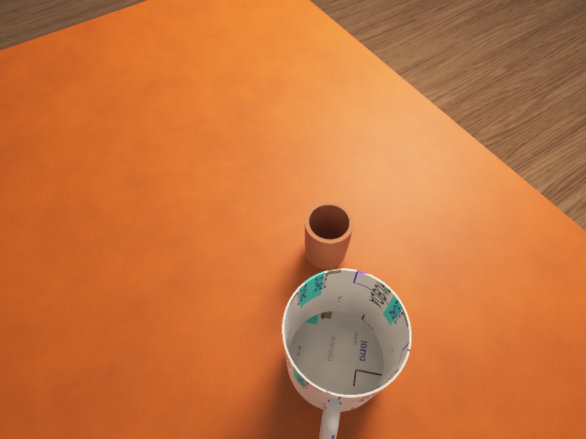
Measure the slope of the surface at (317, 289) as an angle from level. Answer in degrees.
90 degrees
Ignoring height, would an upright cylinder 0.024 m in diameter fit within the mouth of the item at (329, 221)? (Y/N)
Y
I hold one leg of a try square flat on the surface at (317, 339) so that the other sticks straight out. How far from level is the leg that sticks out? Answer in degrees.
90 degrees
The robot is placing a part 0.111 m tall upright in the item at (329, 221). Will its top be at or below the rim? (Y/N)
N
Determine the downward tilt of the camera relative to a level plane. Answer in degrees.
59 degrees
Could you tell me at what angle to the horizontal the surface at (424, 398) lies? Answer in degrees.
0 degrees
